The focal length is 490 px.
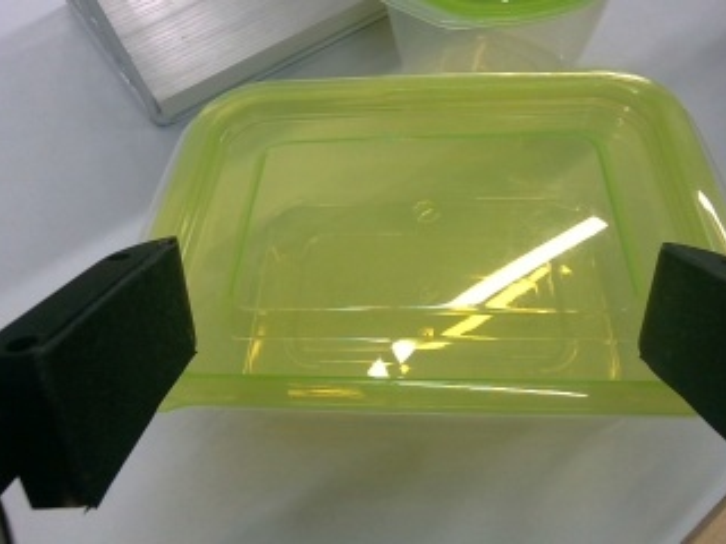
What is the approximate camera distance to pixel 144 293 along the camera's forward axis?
72 millimetres

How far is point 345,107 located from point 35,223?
14.9 cm

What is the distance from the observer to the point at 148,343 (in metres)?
0.073

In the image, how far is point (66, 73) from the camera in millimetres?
273

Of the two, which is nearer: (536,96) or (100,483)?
(100,483)

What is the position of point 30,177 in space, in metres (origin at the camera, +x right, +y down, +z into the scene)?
(-0.153, -0.043, 0.232)

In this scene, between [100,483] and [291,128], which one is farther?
[291,128]

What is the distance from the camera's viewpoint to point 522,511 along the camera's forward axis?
0.136m

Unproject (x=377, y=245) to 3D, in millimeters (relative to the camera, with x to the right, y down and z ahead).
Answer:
(6, -10, 187)

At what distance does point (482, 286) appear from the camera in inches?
6.78

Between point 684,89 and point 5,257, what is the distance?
0.303 m

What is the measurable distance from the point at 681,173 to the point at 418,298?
8.8cm

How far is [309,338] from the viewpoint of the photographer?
0.170 metres

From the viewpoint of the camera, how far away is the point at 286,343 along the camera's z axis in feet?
0.559

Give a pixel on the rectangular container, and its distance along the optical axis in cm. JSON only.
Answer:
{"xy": [425, 243], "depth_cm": 18.5}

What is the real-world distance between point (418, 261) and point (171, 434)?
0.101 meters

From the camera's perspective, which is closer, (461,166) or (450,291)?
(450,291)

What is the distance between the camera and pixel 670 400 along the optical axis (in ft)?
0.328
